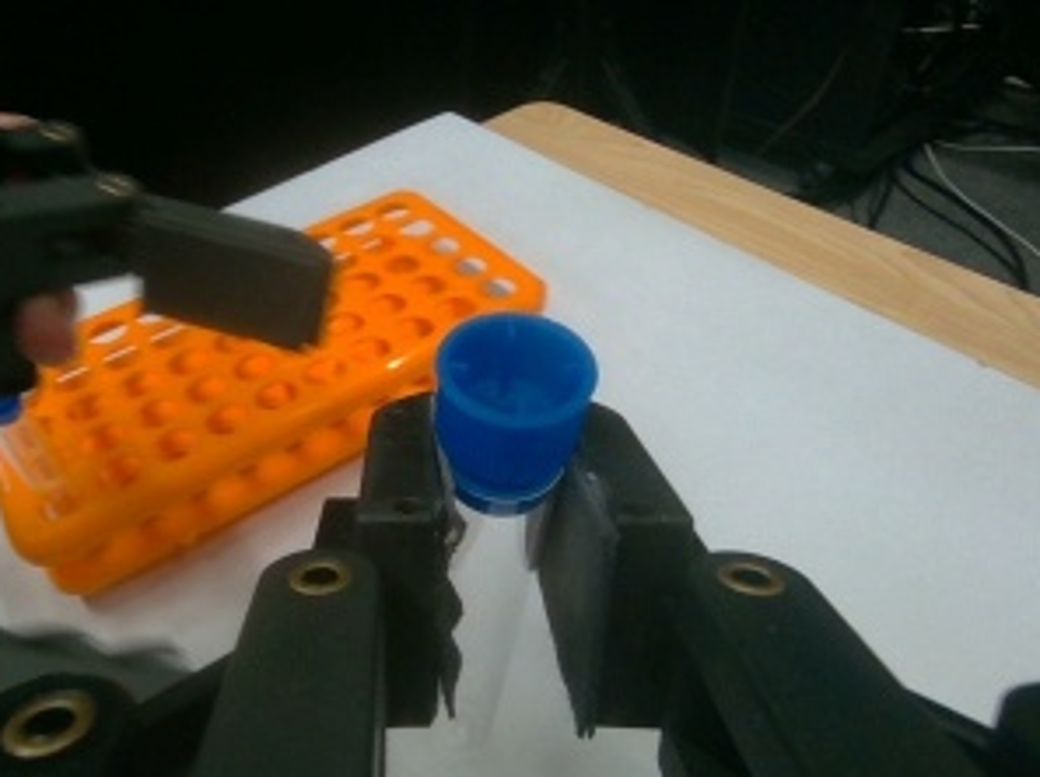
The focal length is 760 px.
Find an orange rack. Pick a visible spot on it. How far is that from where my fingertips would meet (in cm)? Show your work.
Where the fingertips would meet: pixel (475, 463), depth ≈ 11.2 cm
Orange rack: pixel (190, 418), depth ≈ 30.6 cm
Forward = object depth - fingertip depth = 30.6 - 11.2 = 19.4 cm
Right of the fingertips ≈ -9.9 cm
Down from the fingertips ≈ -0.7 cm
Total distance = √(forward² + right² + down²) = √(19.4² + (-9.9)² + (-0.7)²) = 21.8 cm
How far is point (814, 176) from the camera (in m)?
1.504
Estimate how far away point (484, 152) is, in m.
0.538
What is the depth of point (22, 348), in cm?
15.1
